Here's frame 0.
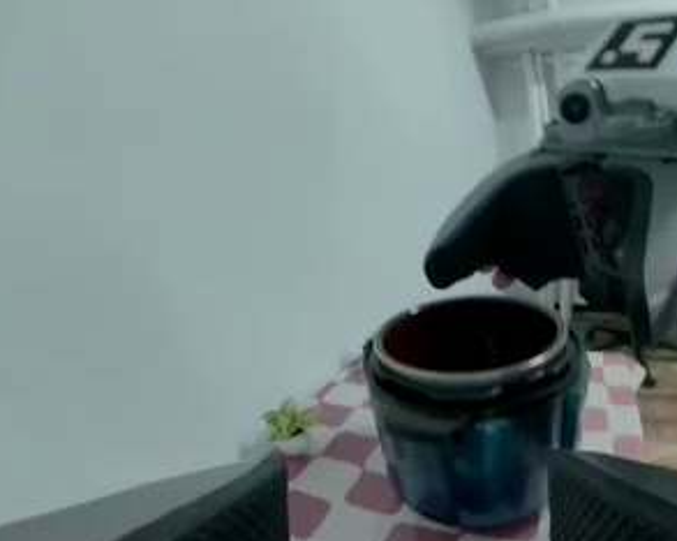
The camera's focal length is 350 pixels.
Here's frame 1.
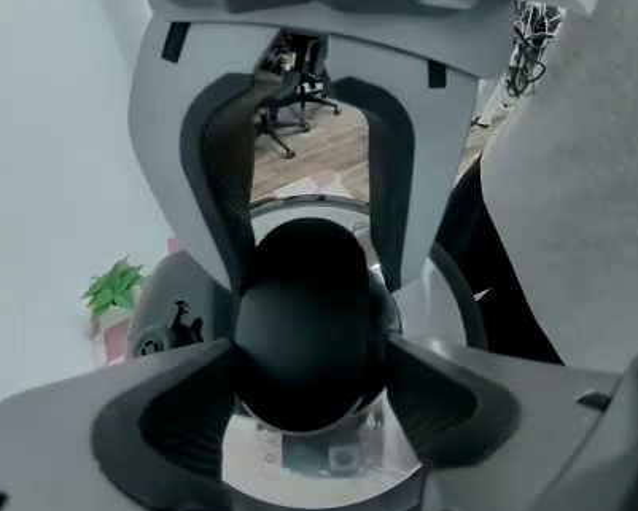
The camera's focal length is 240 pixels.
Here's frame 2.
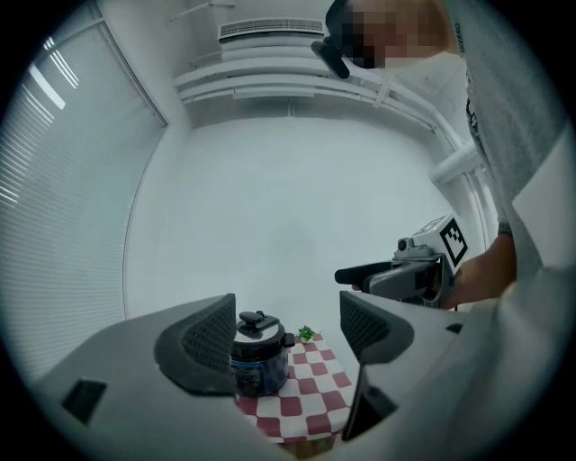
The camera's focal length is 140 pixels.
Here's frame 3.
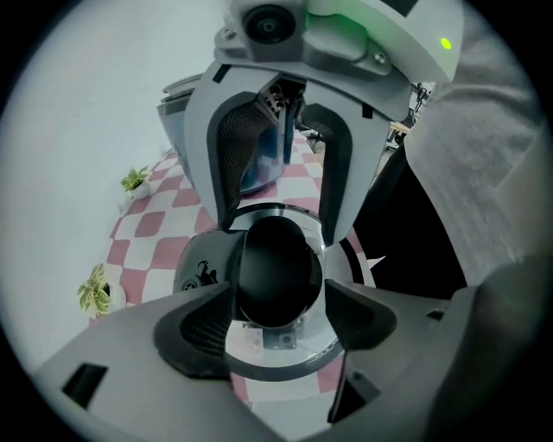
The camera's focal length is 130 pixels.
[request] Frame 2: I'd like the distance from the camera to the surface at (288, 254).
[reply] Approximately 84.2 centimetres.
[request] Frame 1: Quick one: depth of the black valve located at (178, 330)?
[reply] Approximately 11.9 centimetres.
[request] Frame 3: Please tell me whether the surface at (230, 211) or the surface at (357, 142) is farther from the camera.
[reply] The surface at (230, 211).
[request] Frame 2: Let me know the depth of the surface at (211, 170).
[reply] Approximately 98.7 centimetres.
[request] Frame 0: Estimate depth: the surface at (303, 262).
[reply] Approximately 70.6 centimetres.
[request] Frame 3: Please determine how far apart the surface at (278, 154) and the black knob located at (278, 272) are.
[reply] Approximately 20.6 centimetres.
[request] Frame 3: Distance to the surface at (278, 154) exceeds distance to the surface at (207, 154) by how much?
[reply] Approximately 14.2 centimetres.
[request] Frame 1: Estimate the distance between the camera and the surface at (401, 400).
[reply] Approximately 7.5 centimetres.
